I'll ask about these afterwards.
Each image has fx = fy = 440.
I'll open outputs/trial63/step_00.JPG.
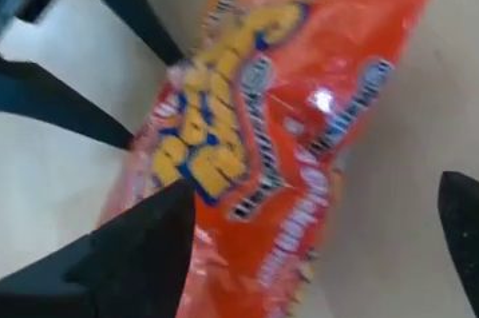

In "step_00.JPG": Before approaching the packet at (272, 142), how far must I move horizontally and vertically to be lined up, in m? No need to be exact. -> Left 0.01 meters; up 0.01 meters.
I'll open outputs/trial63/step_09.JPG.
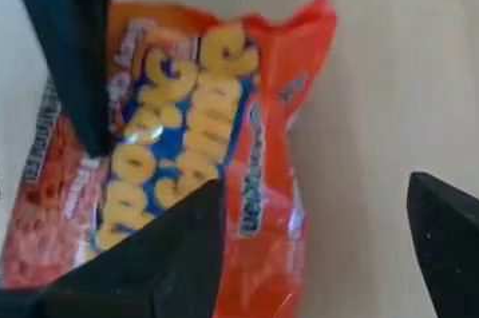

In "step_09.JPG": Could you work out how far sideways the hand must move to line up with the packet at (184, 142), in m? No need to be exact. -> Left 0.04 meters.
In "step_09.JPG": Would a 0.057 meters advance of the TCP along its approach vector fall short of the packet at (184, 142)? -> No.
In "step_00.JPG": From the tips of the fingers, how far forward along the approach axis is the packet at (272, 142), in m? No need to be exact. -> 0.02 meters.
